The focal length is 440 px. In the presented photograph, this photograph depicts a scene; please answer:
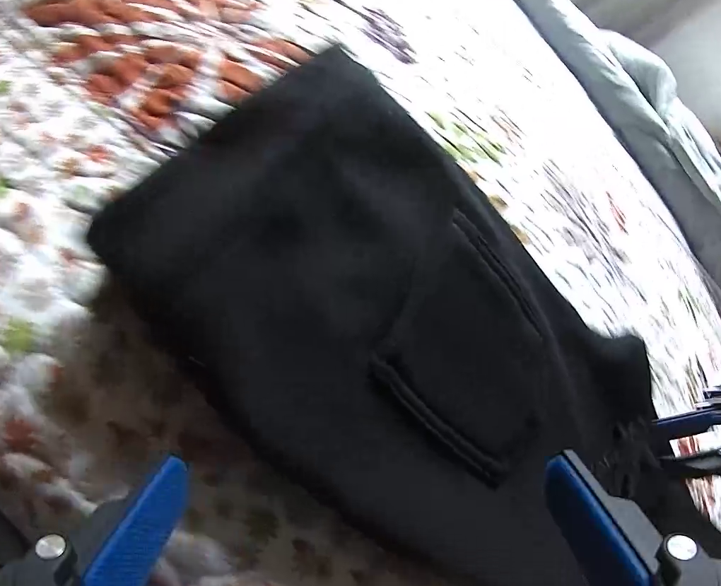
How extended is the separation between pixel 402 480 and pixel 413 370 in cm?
4.2

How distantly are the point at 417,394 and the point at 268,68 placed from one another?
193mm

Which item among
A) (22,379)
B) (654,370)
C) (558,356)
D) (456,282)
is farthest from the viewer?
(654,370)

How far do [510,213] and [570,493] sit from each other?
0.842ft

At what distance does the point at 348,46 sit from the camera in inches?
11.22

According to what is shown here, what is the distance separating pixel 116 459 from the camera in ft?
0.366

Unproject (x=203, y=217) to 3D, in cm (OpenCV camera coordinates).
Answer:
(-4.6, -2.3, 12.2)

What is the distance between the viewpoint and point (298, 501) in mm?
141

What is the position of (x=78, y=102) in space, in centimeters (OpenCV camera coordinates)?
(-12.6, -8.9, 15.1)

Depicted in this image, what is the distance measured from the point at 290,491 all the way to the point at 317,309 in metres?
0.065

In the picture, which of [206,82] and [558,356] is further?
[558,356]

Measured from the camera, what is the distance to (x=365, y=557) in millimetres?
144

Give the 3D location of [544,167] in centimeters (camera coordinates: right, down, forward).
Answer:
(18.3, -12.9, 39.8)

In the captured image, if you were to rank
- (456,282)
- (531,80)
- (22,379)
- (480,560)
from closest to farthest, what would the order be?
(22,379)
(480,560)
(456,282)
(531,80)

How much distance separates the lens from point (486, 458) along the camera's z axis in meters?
0.177

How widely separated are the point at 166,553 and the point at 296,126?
156 millimetres

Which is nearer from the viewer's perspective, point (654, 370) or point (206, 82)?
point (206, 82)

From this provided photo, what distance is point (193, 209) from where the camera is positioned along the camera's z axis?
12.0cm

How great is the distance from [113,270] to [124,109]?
10.9 centimetres

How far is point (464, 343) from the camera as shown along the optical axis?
0.603 feet

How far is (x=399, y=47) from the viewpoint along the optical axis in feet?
1.128

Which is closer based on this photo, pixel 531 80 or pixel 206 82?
pixel 206 82

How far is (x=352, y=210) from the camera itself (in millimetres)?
165
